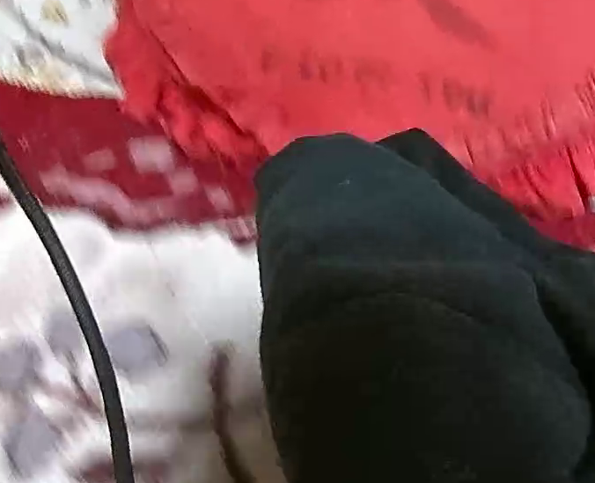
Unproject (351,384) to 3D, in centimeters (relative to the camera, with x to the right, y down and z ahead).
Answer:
(1.0, 2.8, 10.4)

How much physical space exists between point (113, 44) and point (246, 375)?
28.3 cm

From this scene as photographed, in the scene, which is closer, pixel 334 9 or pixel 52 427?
pixel 52 427

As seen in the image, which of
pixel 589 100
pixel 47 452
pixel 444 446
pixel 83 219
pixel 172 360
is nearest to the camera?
pixel 444 446

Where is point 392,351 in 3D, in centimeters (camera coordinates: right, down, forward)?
(1.8, 2.1, 10.4)

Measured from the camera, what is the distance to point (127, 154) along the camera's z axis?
0.963ft

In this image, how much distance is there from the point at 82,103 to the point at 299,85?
158mm

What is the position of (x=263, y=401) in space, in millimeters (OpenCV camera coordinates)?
(-14, 58, 194)

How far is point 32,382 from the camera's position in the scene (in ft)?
0.63

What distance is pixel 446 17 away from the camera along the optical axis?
29.0 centimetres

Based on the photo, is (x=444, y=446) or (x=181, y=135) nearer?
(x=444, y=446)

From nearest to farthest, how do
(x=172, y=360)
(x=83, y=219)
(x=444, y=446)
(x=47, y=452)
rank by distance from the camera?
(x=444, y=446) → (x=47, y=452) → (x=172, y=360) → (x=83, y=219)

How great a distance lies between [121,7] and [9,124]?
0.12 m

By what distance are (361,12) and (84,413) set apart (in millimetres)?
241

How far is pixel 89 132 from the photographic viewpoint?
31.6cm

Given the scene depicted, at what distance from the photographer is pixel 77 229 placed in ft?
0.81

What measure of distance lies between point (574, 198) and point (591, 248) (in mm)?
44

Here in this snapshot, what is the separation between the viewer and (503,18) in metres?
0.29

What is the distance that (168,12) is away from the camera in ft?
1.00

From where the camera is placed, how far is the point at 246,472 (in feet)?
0.57

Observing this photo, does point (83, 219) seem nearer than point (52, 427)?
No

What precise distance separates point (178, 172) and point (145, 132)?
0.150 feet

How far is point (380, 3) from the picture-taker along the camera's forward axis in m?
0.29
